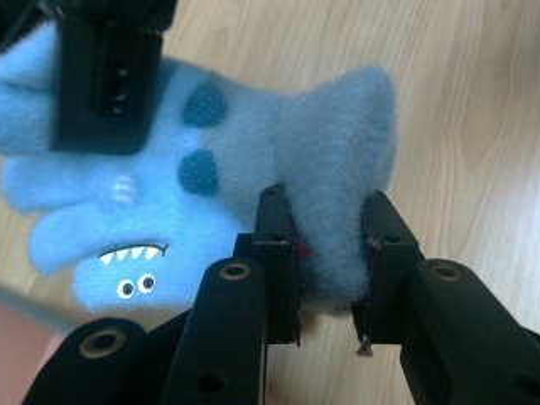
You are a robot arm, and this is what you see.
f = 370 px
### what depth is the spot at [488, 189] at
Round it.
0.21 m, roughly.

### How far is the spot at [485, 255] from me, looking through this camera? Round it.
It's 0.20 m away.

### Please report the distance between the lens and the spot at [491, 253]. Round it.
Maybe 0.20 m.

